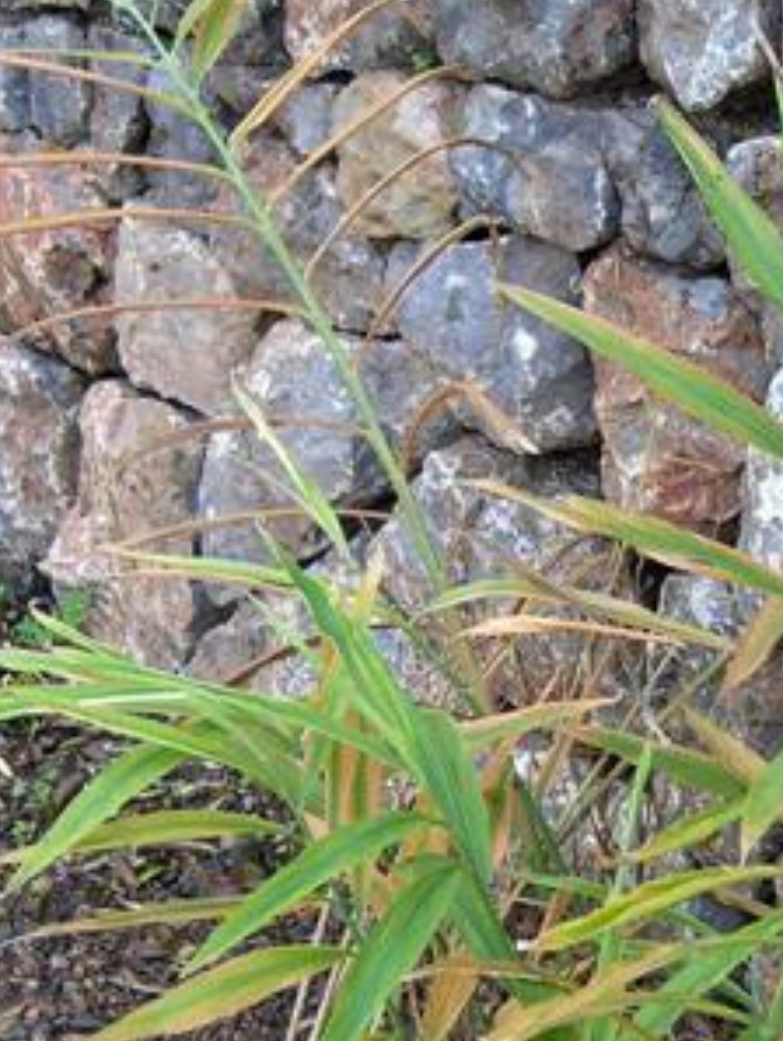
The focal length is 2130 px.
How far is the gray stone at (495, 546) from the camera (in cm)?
256.2
